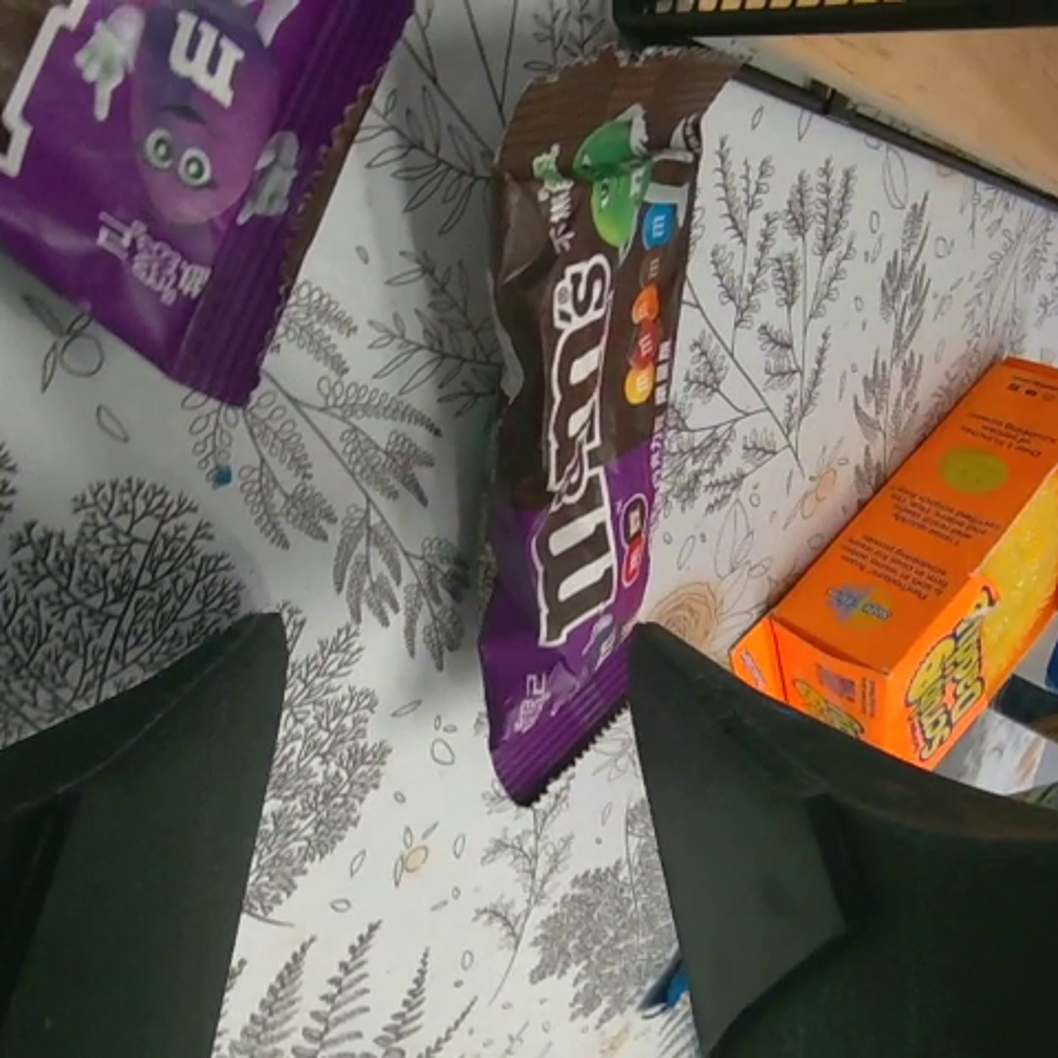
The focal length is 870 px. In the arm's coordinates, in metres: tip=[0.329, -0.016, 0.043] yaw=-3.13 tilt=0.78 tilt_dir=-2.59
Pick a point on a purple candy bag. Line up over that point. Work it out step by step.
Purple candy bag: at (137, 144)
Where the gripper would land: (371, 583)
Error right in the picture ≈ -0.037 m
Error up in the picture ≈ 0.080 m
Picture right, in the arm's axes = (cos(yaw), sin(yaw)) = (cos(-3.13), sin(-3.13)) = (-1.000, -0.012)
Picture up, in the arm's axes = (-sin(yaw), cos(yaw)) = (0.012, -1.000)
Move = error right * picture right + error up * picture up = -0.037 * (-1.000, -0.012) + 0.080 * (0.012, -1.000) = (0.038, -0.080) m
New position = tip + move = (0.329, -0.016) + (0.038, -0.080) = (0.367, -0.096) m
Distance to move = sqrt(0.038^2 + (-0.080)^2) = 0.089 m
Lined up before the move (within 0.02 m)? 0.089 >= 0.02, so no
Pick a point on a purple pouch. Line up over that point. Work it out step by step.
Purple pouch: at (598, 159)
Where the gripper would land: (371, 583)
Error right in the picture ≈ 0.036 m
Error up in the picture ≈ 0.075 m
Picture right, in the arm's axes = (cos(yaw), sin(yaw)) = (cos(-3.13), sin(-3.13)) = (-1.000, -0.012)
Picture up, in the arm's axes = (-sin(yaw), cos(yaw)) = (0.012, -1.000)
Move = error right * picture right + error up * picture up = 0.036 * (-1.000, -0.012) + 0.075 * (0.012, -1.000) = (-0.035, -0.075) m
New position = tip + move = (0.329, -0.016) + (-0.035, -0.075) = (0.294, -0.091) m
Distance to move = sqrt((-0.035)^2 + (-0.075)^2) = 0.083 m
Lined up before the move (within 0.02 m)? 0.083 >= 0.02, so no
